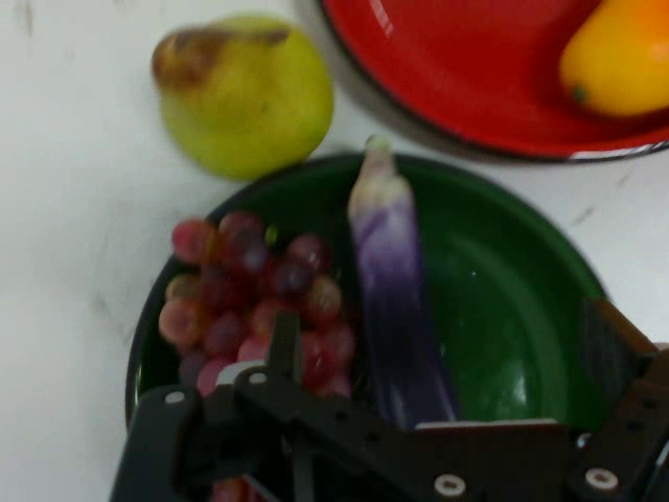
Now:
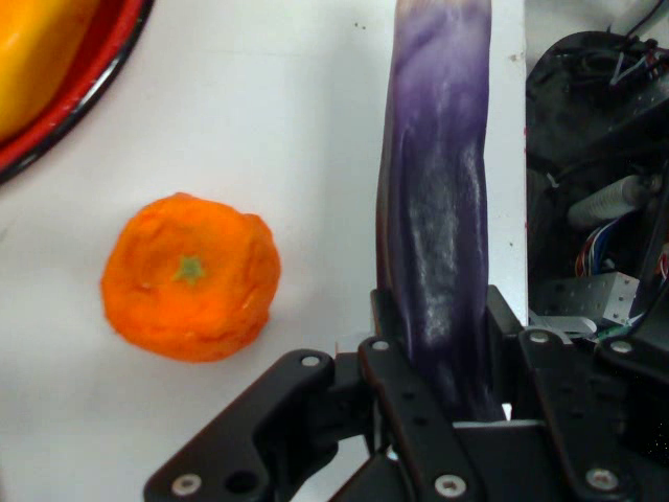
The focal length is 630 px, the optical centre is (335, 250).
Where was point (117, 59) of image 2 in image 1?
out of view
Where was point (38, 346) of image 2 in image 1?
[643, 286]
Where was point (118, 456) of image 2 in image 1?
out of view
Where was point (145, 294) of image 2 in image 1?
out of view
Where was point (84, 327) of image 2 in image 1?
out of view
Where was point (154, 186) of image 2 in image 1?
out of view
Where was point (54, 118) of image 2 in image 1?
out of view
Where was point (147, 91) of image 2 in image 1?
out of view
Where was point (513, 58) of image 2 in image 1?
out of view
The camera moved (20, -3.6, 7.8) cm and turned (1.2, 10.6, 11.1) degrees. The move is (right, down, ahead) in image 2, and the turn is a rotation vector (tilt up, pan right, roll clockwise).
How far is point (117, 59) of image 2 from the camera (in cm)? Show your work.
Same point in image 1: out of view, so can't triangulate
Estimated depth ≈ 22.5 cm
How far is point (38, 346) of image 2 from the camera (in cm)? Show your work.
Same point in image 1: (643, 286)
Lens distortion: small
With the camera's turn undone = (643, 286) rotated by (-1.2, -10.6, -11.1) degrees = (512, 251)
Disparity in x = 512 - 38 = 474 px
Pixels from centre = 512 - 335 = 177 px
Depth = (focal length * move right - pixels from centre * move ahead) / disparity = (630 * 20 - 177 * 7.8) / 474 = (12600 - 1380.6) / 474 = 11219.4 / 474 = 23.7 cm
